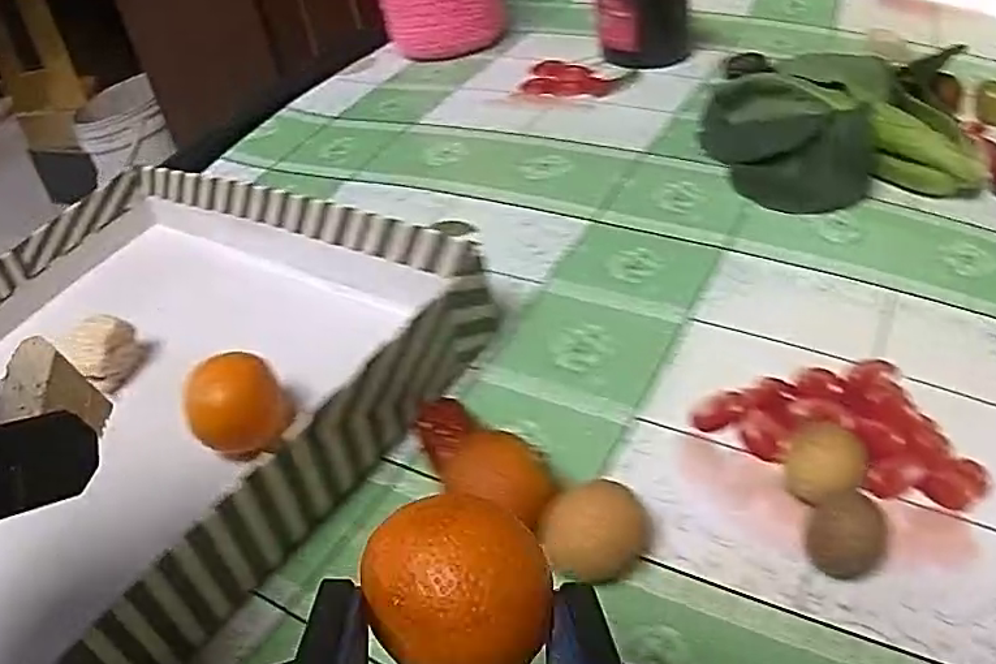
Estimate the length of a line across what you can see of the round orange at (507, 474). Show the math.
Physical size ≈ 3.0 cm
Edges: (451, 448), (552, 495)
Apparent size = sqrt((552 - 451)^2 + (495 - 448)^2) = 111 px
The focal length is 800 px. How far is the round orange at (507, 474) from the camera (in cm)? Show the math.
Depth = focal length * physical size / apparent size = 800 * 3.0 / 111 = 21.6 cm
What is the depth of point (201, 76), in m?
1.562
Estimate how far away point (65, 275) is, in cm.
36.6
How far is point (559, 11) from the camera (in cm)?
52.7
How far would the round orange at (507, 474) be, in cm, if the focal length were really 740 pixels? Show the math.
Depth = focal length * physical size / apparent size = 740 * 3.0 / 111 = 20.0 cm
